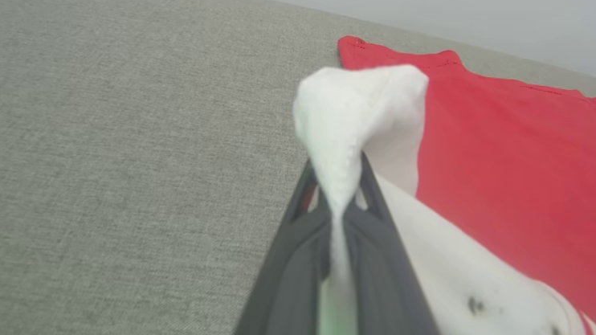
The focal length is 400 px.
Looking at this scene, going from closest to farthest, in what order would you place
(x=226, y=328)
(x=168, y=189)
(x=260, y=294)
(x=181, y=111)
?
1. (x=260, y=294)
2. (x=226, y=328)
3. (x=168, y=189)
4. (x=181, y=111)

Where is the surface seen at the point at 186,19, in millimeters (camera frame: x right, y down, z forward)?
(-92, -123, 333)

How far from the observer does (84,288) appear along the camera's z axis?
17.4 centimetres

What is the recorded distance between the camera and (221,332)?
16.8 cm

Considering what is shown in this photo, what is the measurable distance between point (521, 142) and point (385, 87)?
0.234 metres

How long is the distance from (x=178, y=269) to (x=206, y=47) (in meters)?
0.181

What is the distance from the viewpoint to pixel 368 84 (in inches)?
3.63

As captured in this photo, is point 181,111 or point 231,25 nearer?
point 181,111

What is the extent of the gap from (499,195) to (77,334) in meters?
0.224

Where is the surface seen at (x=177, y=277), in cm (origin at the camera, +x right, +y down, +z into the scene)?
(-5.0, 4.6, 18.0)

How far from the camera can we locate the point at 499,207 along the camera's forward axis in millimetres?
229

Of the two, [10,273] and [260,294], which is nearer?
[260,294]

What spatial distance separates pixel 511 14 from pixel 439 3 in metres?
0.111

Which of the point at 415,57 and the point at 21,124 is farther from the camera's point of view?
the point at 415,57

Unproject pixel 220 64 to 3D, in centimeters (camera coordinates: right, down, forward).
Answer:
(-5.5, -7.4, 28.9)

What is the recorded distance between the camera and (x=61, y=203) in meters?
0.197

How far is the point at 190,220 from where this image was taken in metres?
0.199

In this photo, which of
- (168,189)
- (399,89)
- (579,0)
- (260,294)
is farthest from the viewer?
(579,0)

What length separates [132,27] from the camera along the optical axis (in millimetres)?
309

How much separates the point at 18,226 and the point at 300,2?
1.560 ft

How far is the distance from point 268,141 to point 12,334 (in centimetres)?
13.9

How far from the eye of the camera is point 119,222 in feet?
0.637

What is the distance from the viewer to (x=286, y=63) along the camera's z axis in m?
0.303
